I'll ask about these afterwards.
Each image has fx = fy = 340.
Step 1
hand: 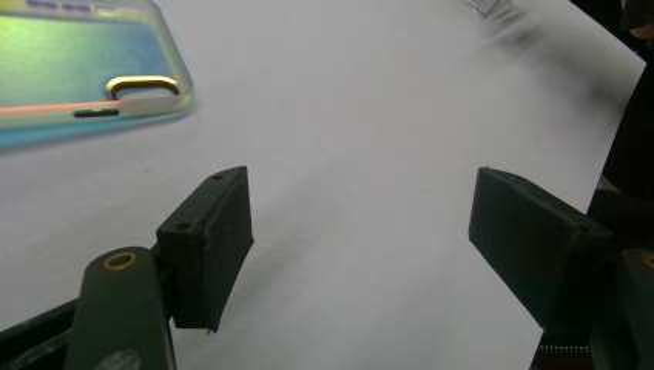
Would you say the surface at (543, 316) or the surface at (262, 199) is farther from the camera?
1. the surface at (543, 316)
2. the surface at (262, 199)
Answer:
2
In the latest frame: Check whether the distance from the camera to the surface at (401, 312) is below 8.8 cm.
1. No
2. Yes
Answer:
1
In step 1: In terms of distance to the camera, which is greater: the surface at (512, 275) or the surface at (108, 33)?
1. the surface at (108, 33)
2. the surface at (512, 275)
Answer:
1
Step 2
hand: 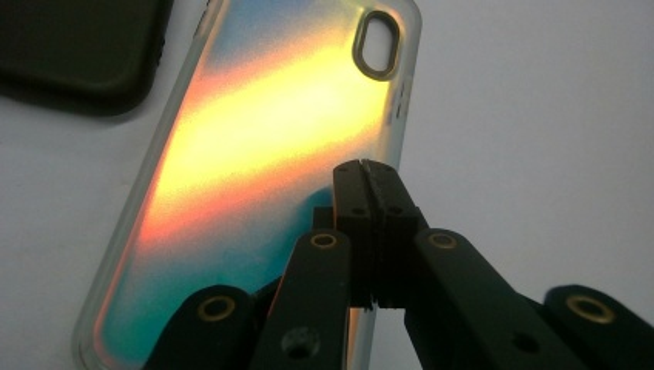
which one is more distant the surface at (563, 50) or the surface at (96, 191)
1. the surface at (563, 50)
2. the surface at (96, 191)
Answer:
1
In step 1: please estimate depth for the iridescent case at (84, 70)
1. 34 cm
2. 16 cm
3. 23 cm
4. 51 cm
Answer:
2
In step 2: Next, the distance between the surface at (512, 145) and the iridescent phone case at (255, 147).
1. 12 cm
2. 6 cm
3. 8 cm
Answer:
1
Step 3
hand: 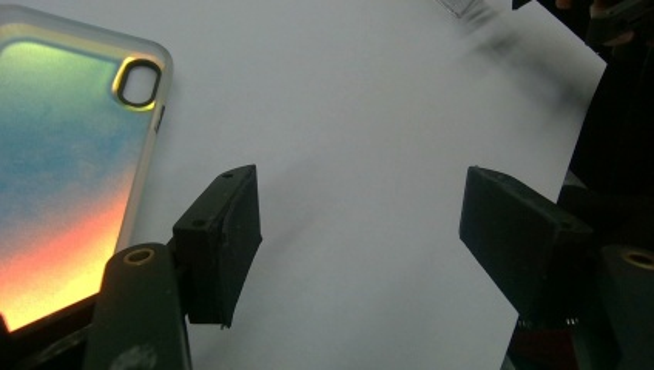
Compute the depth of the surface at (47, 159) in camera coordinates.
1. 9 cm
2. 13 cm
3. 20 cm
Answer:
2
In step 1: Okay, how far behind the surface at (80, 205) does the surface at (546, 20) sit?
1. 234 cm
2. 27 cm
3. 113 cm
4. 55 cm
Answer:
2
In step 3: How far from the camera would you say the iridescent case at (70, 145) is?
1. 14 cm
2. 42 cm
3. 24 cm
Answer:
1
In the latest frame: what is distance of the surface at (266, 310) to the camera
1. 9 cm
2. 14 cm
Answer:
2
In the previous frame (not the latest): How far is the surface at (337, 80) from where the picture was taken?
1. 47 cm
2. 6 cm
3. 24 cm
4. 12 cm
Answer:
4
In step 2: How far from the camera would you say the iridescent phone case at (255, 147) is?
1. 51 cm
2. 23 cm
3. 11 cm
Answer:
3
